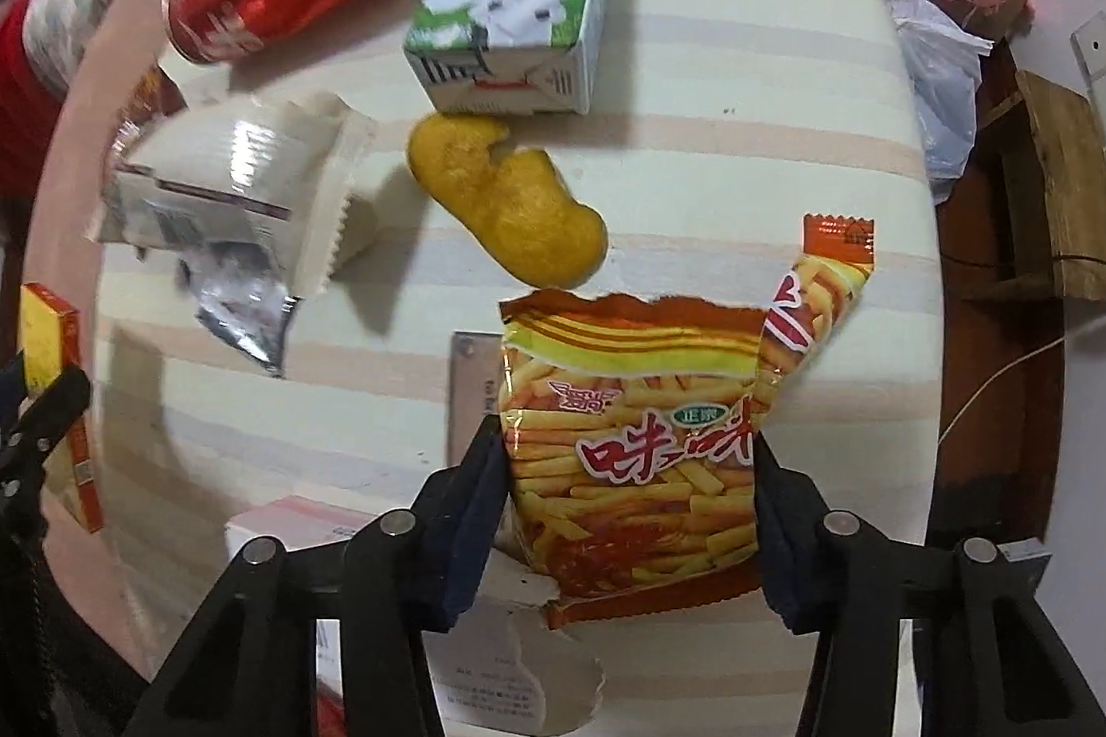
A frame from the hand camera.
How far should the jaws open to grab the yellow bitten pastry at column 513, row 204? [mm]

My estimate is 29 mm.

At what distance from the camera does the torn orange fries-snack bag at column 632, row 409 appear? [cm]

The torn orange fries-snack bag at column 632, row 409 sits about 10 cm away.

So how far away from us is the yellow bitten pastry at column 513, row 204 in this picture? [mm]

It's roughly 123 mm from the lens.

